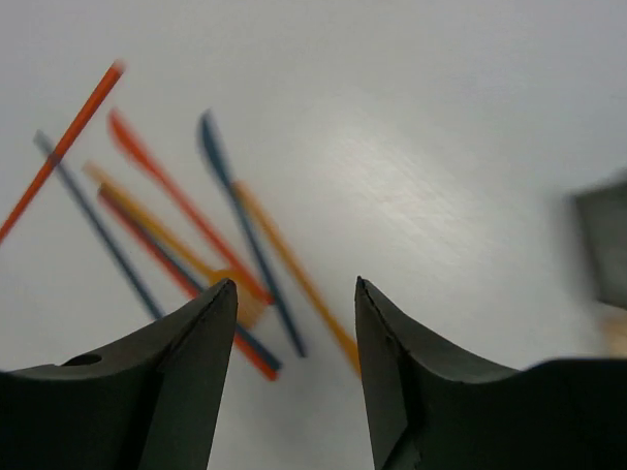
Input: Estimate how far the spot at pixel (200, 428) lies from the spot at pixel (120, 82) in the physical scene. Use cm.
Output: 28.1 cm
Input: Along the viewing direction, how far away is the spot at pixel (602, 133)? Use cm.
Output: 26.1 cm
Input: How far back from the spot at pixel (200, 428) is the spot at pixel (9, 205) along the optical axis? Use cm.
Output: 20.6 cm
Input: Looking at this photo, is the spot at pixel (120, 82) or the spot at pixel (613, 193) farther from where the picture was taken?
Output: the spot at pixel (120, 82)
Input: Looking at this photo, what's the depth of the spot at pixel (542, 200)? Use cm.
Output: 26.4 cm
Input: the depth at the spot at pixel (61, 262)? Use cm.
Output: 30.0 cm
Input: I'd like to know the distance between the spot at pixel (9, 205) and the spot at pixel (61, 262). Use cm.
Output: 6.2 cm
